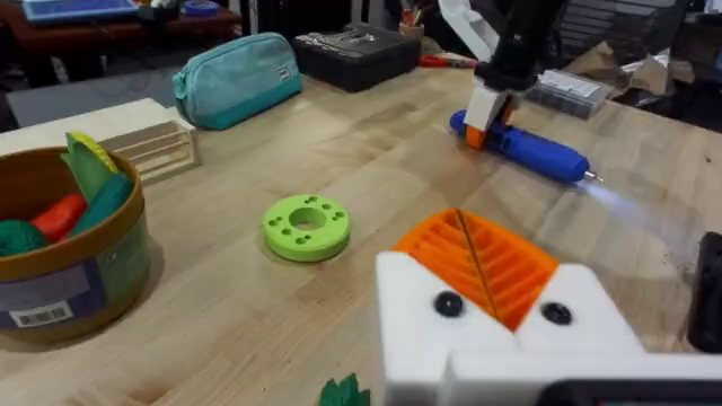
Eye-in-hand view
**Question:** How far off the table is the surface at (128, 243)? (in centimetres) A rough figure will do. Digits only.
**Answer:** 7

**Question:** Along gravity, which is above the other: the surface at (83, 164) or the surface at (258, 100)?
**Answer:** surface at (83, 164)

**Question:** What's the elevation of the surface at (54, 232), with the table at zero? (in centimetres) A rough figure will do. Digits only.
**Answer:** 5

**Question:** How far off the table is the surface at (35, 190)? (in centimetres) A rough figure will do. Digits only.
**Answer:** 6

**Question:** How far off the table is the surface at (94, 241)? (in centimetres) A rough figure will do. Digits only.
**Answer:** 9

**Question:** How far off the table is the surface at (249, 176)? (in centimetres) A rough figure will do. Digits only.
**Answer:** 0

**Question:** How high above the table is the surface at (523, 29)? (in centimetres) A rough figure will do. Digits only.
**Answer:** 17

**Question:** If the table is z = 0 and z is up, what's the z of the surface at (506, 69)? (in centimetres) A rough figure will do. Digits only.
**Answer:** 13

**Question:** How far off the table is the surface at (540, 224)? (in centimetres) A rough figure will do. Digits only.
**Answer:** 0

